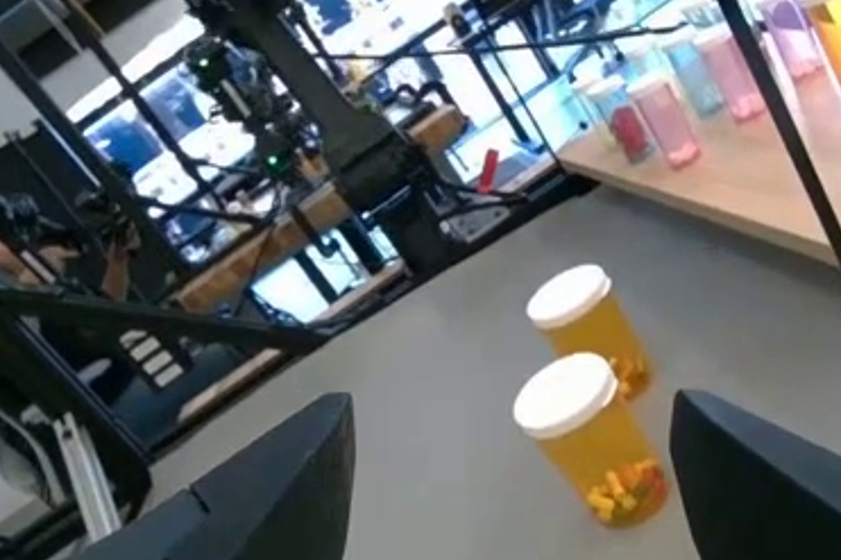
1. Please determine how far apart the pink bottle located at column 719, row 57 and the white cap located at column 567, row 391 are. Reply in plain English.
Straight-line distance, the pink bottle located at column 719, row 57 to the white cap located at column 567, row 391: 0.285 m.
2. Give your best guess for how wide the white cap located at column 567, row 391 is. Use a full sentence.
A grasp on the white cap located at column 567, row 391 requires a jaw opening of about 0.045 m.
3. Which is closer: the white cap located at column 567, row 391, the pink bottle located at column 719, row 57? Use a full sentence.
Of the white cap located at column 567, row 391 and the pink bottle located at column 719, row 57, the one in front from the camera's view is the white cap.
